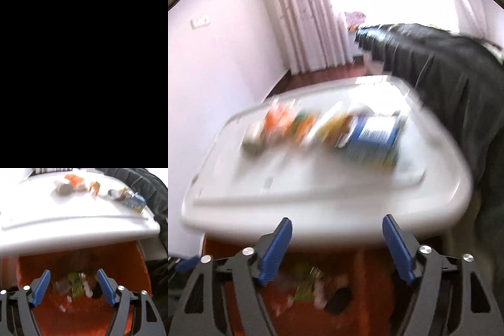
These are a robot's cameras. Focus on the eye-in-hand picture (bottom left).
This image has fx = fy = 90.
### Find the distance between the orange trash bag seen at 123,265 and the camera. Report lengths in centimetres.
That's 30.8 centimetres.

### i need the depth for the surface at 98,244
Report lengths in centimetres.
It's 17.5 centimetres away.

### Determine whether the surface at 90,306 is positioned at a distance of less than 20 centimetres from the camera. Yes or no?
No

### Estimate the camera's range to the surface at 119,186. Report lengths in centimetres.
It's 33.7 centimetres away.

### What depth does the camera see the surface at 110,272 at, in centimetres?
It's roughly 39.8 centimetres from the lens.

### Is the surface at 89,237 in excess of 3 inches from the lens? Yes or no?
Yes

